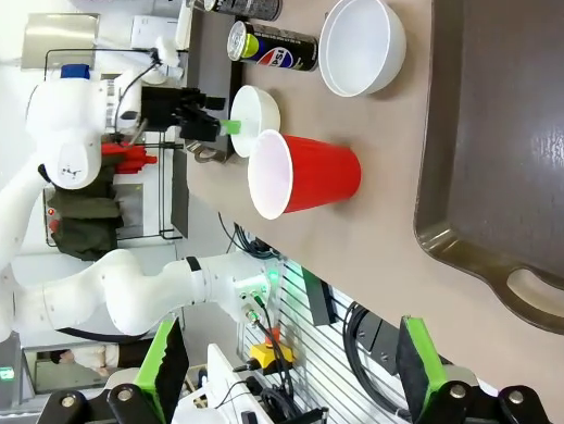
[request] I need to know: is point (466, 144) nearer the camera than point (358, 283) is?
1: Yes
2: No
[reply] 1: Yes
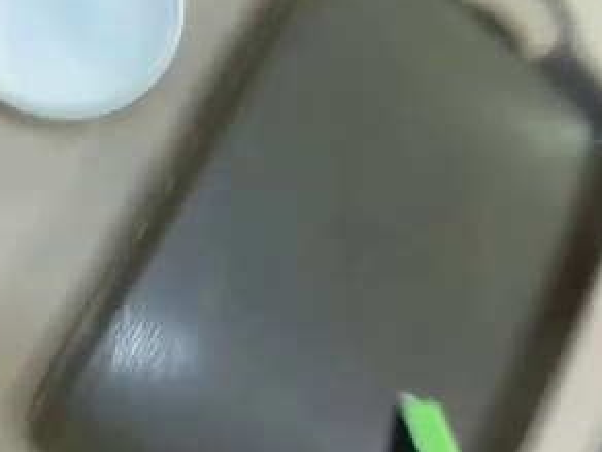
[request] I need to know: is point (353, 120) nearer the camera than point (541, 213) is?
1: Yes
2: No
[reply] 1: Yes
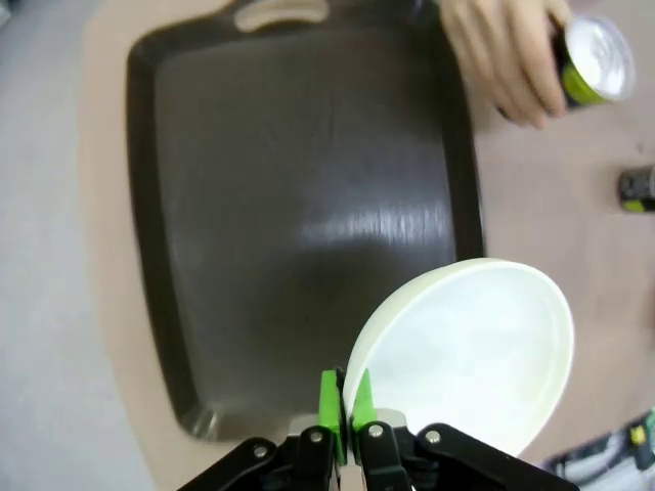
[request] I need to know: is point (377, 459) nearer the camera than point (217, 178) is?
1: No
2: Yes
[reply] 2: Yes
